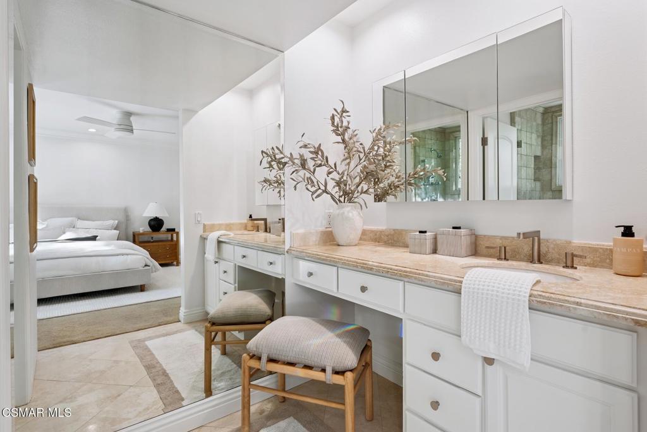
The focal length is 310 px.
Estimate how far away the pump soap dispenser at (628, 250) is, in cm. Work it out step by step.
Endpoints: (629, 224), (629, 276)
Actual span ≈ 18.5 cm
Span in pixels = 276 - 224 = 52 px
Distance = focal length * actual span / span in pixels = 310 * 18.5 / 52 = 110.3 cm
